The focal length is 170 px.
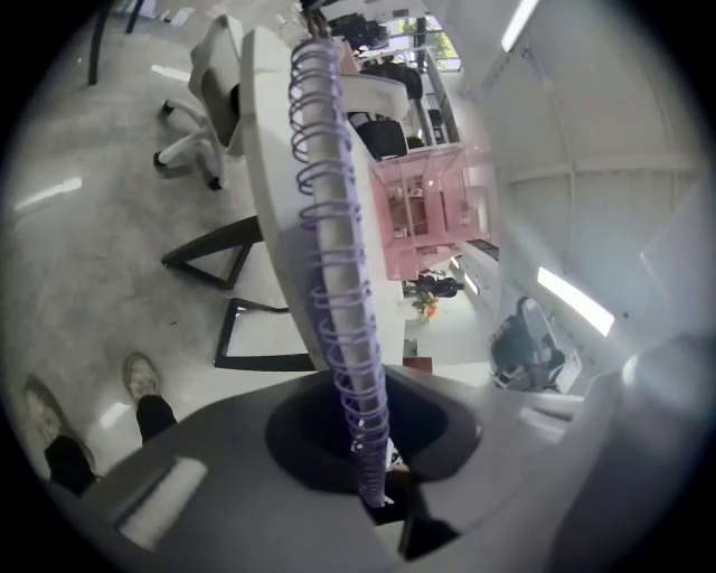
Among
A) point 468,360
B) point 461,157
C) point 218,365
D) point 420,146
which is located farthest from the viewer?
point 468,360

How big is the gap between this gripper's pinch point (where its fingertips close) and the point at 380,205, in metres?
0.378

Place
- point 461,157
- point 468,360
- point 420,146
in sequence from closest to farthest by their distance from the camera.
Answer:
point 461,157 → point 420,146 → point 468,360

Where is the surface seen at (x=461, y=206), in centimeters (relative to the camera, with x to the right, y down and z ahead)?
(24.7, -19.2, 35.6)

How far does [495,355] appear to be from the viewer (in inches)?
9.54

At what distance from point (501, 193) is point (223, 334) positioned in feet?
13.242

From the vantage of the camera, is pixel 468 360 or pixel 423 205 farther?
pixel 468 360

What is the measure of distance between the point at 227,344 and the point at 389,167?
0.882 m

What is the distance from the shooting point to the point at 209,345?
1.827 ft

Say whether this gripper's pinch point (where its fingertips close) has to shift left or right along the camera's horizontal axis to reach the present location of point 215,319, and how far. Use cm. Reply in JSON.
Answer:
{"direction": "left", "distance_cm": 64.6}

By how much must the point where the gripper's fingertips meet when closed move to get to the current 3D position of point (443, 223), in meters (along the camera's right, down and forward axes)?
(0.197, -0.206, 0.269)

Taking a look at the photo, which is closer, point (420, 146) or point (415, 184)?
point (415, 184)

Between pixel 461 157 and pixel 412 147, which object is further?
pixel 412 147

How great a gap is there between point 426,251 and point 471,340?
13.001 feet

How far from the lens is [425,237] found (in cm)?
39.9

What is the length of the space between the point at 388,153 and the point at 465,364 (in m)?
3.881

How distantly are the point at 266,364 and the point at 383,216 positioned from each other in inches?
21.61

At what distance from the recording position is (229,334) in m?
0.627

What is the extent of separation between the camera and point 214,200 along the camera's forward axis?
0.598 metres

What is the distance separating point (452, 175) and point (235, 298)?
0.955m

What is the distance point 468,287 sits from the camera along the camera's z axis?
4.869m

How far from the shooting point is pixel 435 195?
0.356 meters

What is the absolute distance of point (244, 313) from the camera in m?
0.736

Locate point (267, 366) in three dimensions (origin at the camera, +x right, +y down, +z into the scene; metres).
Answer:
(-0.288, 0.254, 0.458)

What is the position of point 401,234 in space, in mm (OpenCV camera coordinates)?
(103, -129, 412)

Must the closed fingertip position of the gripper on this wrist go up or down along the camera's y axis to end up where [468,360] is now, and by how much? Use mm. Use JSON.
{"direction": "down", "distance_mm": 1521}

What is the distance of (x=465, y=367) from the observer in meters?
2.953
